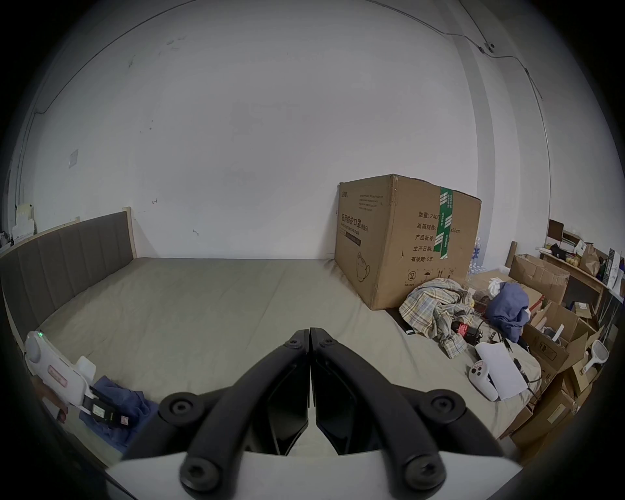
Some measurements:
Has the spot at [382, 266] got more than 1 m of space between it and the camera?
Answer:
Nope.
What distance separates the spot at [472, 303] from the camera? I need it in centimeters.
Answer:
55.1 cm or so.
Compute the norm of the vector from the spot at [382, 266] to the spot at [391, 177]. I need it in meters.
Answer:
About 0.306 m, straight-line.
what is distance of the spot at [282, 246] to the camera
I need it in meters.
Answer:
I'd say 1.172 m.
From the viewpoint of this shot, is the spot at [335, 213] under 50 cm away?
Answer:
Nope.
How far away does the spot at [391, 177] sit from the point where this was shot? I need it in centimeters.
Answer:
The camera is 54.0 cm from the spot at [391, 177].
